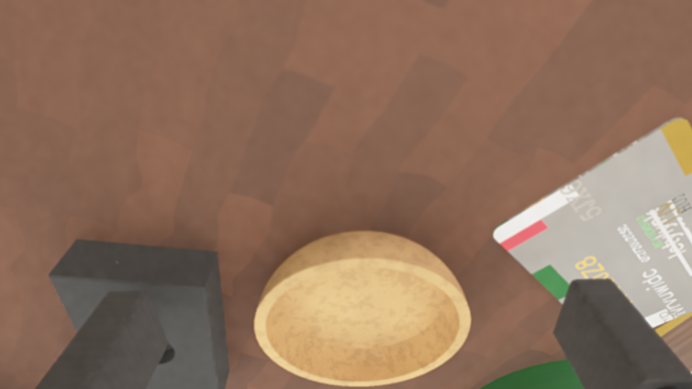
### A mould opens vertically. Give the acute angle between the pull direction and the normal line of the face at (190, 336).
Roughly 0°

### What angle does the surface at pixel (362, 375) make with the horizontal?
Roughly 88°

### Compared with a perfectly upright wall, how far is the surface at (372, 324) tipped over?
Roughly 90°

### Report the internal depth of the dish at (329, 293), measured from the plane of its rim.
Roughly 0.5 inches

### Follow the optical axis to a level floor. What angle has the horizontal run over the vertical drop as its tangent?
Roughly 36°

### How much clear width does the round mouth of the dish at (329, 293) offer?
Roughly 2.3 inches

